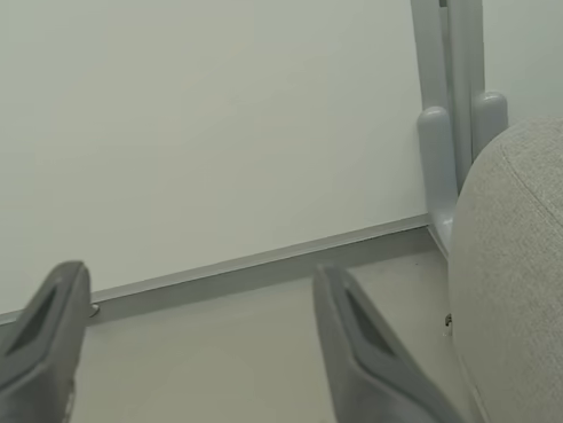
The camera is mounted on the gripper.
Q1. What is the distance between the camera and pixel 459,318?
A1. Pixel 459,318 sits about 52.0 centimetres away.

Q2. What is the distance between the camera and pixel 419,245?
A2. Pixel 419,245 sits about 86.8 centimetres away.

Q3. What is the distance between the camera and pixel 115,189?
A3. Pixel 115,189 sits about 74.9 centimetres away.

